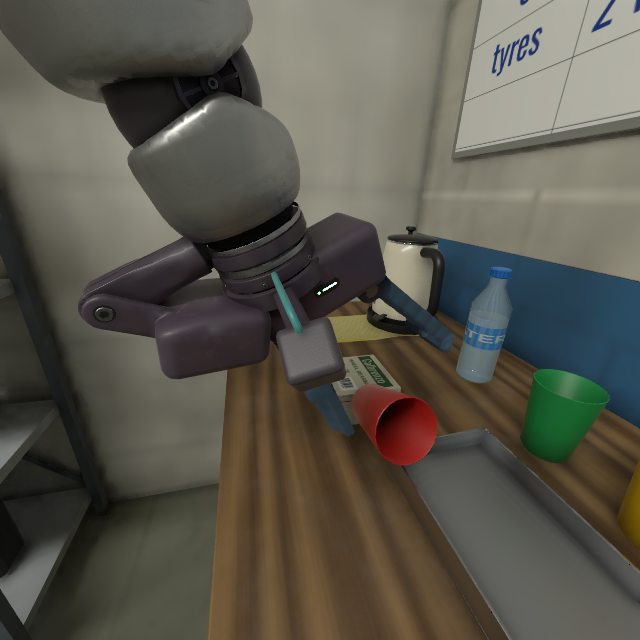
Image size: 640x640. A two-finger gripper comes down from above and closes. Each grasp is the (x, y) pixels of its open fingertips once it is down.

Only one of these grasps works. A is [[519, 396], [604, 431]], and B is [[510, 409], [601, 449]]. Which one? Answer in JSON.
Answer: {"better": "A", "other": "misses"}

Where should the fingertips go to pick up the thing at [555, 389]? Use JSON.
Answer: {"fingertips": [[520, 389], [609, 423]]}

